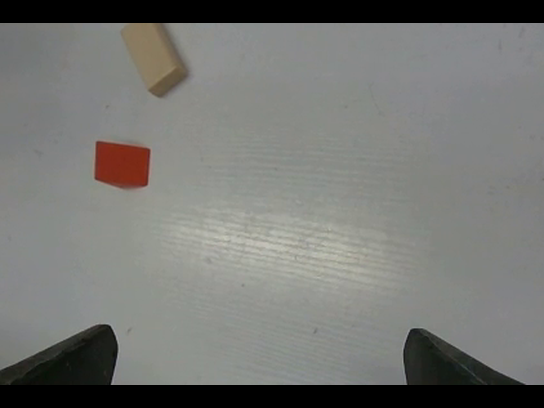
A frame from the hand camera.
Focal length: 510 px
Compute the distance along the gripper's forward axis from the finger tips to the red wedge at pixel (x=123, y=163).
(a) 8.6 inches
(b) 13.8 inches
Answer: a
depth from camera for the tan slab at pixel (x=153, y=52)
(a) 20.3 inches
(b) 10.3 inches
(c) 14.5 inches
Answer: c
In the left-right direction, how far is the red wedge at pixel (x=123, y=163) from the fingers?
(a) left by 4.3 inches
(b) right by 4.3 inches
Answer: a
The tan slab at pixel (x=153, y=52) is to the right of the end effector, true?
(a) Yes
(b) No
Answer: b
